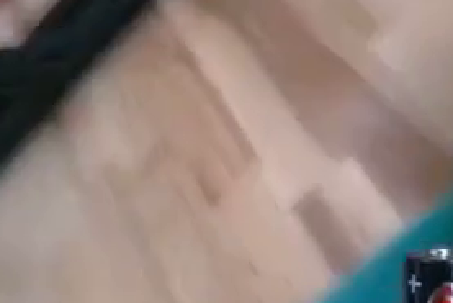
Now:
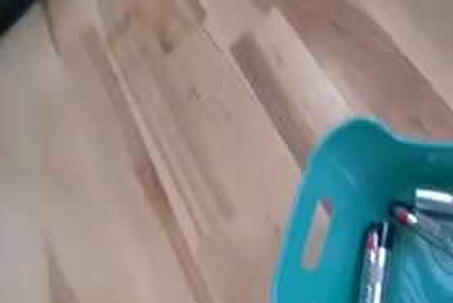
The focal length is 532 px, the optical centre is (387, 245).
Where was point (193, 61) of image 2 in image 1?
[247, 220]
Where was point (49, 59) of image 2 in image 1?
[67, 197]
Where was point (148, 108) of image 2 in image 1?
[192, 278]
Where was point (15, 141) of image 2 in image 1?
[32, 301]
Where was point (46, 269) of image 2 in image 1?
out of view
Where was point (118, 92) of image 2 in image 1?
[153, 251]
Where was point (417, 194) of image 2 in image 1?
out of view
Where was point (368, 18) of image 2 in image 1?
out of view
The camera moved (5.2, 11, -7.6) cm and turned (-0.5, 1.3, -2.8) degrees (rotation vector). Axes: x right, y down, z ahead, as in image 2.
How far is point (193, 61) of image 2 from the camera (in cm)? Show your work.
Same point in image 1: (247, 220)
Lens distortion: small
With the camera's turn undone = (247, 220) rotated by (0.5, -1.3, 2.8) degrees = (235, 208)
Shift in y = 208 - 61 = 147 px
Pixels from centre = 208 - 245 = -37 px
Depth = (focal length * move down - pixels from centre * move ahead) / shift = (532 * 11 - (-37) * (-7.6)) / 147 = (5852 - 281.2) / 147 = 5570.8 / 147 = 37.9 cm
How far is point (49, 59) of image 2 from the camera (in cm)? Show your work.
Same point in image 1: (67, 197)
Lens distortion: small
With the camera's turn undone = (67, 197) rotated by (0.5, -1.3, 2.8) degrees = (53, 175)
Shift in y = 175 - 59 = 116 px
Pixels from centre = 175 - 245 = -70 px
Depth = (focal length * move down - pixels from centre * move ahead) / shift = (532 * 11 - (-70) * (-7.6)) / 116 = (5852 - 532) / 116 = 5320 / 116 = 45.9 cm
